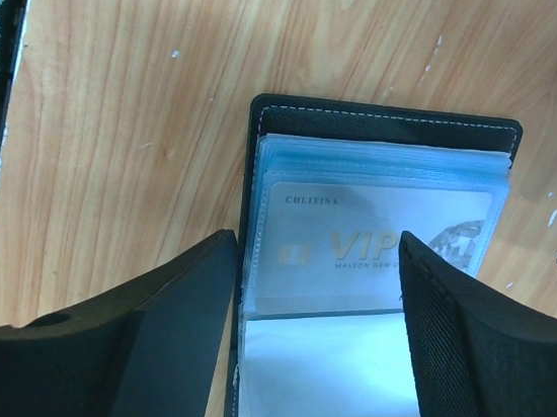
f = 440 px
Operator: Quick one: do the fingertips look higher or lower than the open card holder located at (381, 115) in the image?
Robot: lower
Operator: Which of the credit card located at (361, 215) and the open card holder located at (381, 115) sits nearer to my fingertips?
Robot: credit card
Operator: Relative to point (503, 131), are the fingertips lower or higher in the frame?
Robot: lower
